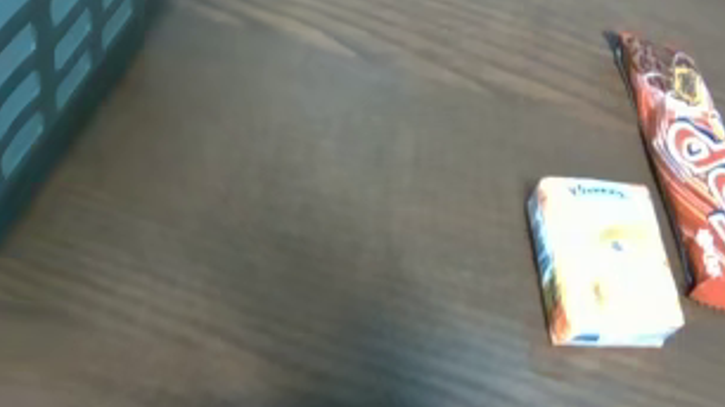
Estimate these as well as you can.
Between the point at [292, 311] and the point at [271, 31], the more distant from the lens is the point at [271, 31].
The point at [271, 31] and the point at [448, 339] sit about 19 centimetres from each other.
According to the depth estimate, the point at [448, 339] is 32 centimetres from the camera.
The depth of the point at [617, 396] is 32 centimetres.
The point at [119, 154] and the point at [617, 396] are 24 centimetres apart.
